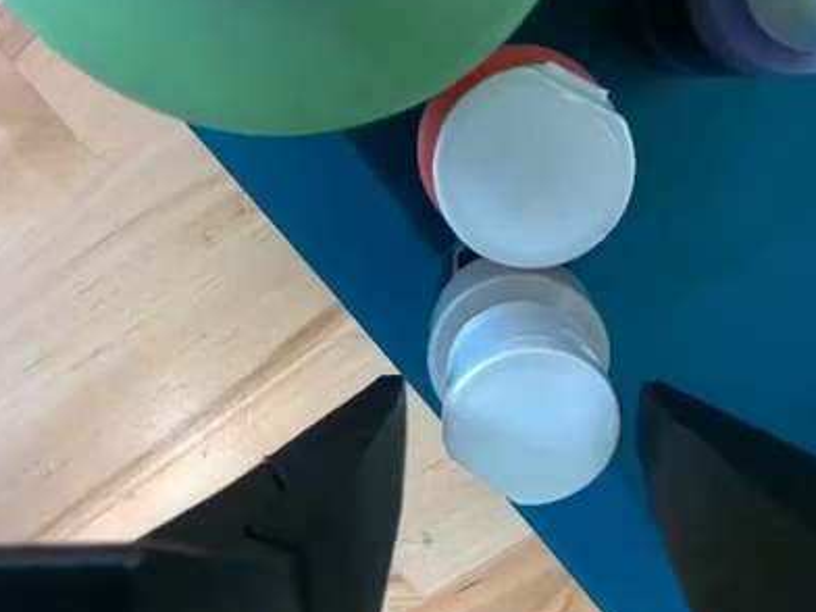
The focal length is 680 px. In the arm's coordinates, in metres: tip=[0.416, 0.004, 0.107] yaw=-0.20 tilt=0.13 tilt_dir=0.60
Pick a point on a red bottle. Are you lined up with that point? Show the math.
Red bottle: at (529, 155)
Going straight down, the gripper lands at: (524, 406)
Error right in the picture ≈ -0.002 m
Error up in the picture ≈ 0.040 m
Picture right, in the arm's axes = (cos(yaw), sin(yaw)) = (cos(-0.20), sin(-0.20)) = (0.980, -0.199)
Picture up, in the arm's axes = (-sin(yaw), cos(yaw)) = (0.199, 0.980)
Move = error right × picture right + error up × picture up = -0.002 × (0.980, -0.199) + 0.040 × (0.199, 0.980) = (0.006, 0.040) m
Target = tip + move = (0.416, 0.004) + (0.006, 0.040) = (0.422, 0.044) m
Distance to move = √(0.006² + 0.040²) = 0.040 m
Lined up (within 0.02 m)? 0.040 ≥ 0.02, so no
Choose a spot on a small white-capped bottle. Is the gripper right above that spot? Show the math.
Small white-capped bottle: at (521, 386)
Going straight down, the gripper lands at: (524, 406)
Error right in the picture ≈ -0.002 m
Error up in the picture ≈ 0.007 m
Picture right, in the arm's axes = (cos(yaw), sin(yaw)) = (cos(-0.20), sin(-0.20)) = (0.980, -0.199)
Picture up, in the arm's axes = (-sin(yaw), cos(yaw)) = (0.199, 0.980)
Move = error right × picture right + error up × picture up = -0.002 × (0.980, -0.199) + 0.007 × (0.199, 0.980) = (-0.001, 0.007) m
Target = tip + move = (0.416, 0.004) + (-0.001, 0.007) = (0.415, 0.011) m
Distance to move = √((-0.001)² + 0.007²) = 0.007 m
Lined up (within 0.02 m)? 0.007 < 0.02, so yes
